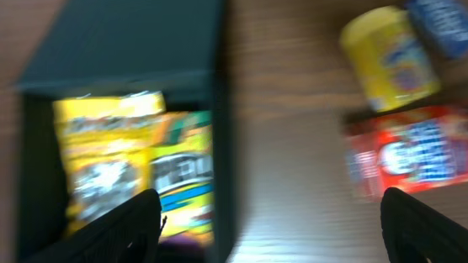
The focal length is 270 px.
<question>Which half of the picture would contain the yellow round packet near (389, 53), right or left, after a flip that keeps the left and right edges where they are?</question>
<answer>right</answer>
<question>If the left half of the photo were blacked out, could you still see the blue packet near (444, 18)?</question>
<answer>yes</answer>
